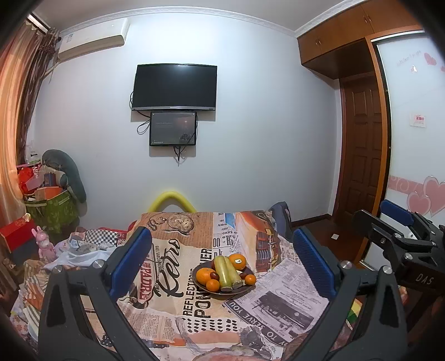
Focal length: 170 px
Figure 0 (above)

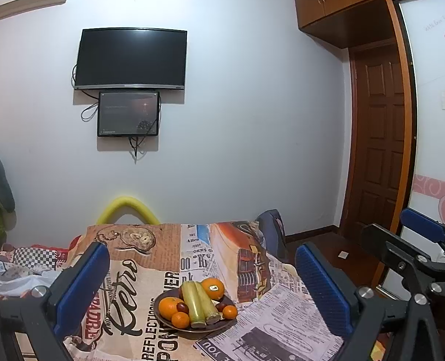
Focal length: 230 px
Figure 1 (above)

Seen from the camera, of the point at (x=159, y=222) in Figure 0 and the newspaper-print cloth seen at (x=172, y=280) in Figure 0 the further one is the point at (x=159, y=222) in Figure 0.
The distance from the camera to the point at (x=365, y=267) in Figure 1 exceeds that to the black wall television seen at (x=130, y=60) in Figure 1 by 0.39 m.
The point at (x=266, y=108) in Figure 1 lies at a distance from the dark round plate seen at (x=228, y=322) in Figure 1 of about 1.61 m.
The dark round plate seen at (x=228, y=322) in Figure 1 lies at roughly 0.41 m from the camera.
